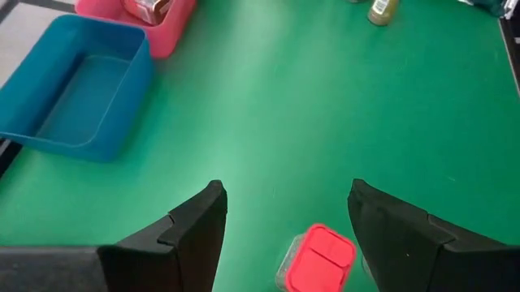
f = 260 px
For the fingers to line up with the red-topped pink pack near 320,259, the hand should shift 4.1 cm to the right.
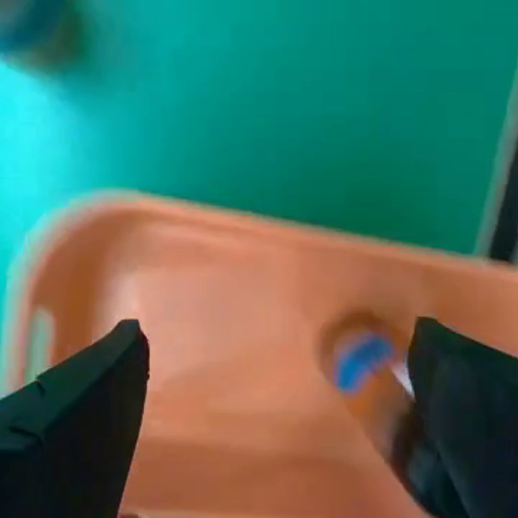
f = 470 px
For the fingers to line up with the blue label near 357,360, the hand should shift 5.1 cm to the right.
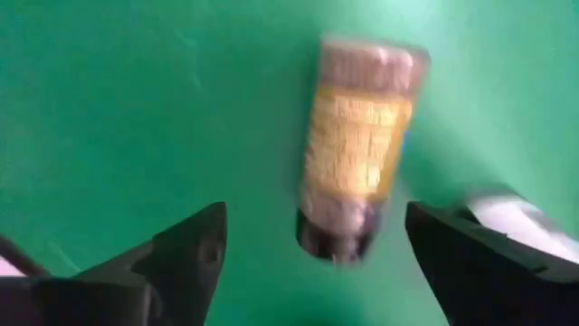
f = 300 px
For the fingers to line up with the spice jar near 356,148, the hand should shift 1.6 cm to the right.
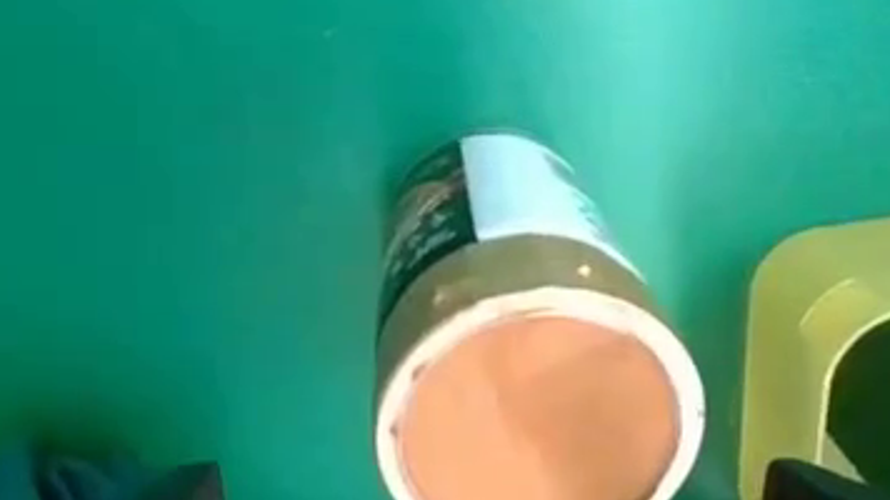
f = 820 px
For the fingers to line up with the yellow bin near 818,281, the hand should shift 9.5 cm to the right.
